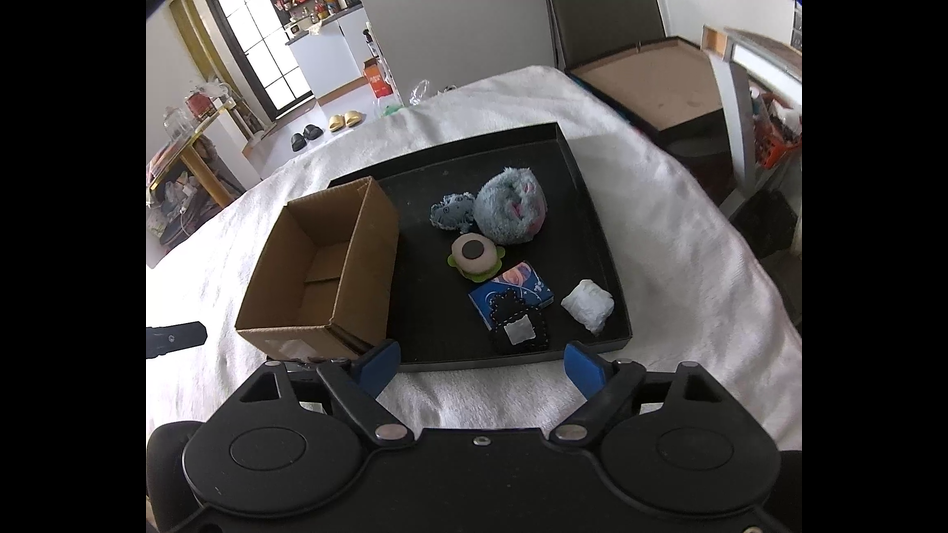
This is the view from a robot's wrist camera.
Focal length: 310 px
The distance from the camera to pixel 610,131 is 411 millimetres.
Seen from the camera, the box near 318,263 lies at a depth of 383 millimetres.
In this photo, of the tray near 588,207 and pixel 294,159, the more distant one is pixel 294,159.
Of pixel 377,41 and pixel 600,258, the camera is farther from pixel 377,41.
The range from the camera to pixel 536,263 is 318 millimetres.
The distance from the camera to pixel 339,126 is 1655 millimetres.
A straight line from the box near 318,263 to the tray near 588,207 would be 357 millimetres long.
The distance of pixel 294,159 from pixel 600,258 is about 1980 millimetres.
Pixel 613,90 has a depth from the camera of 509 millimetres.
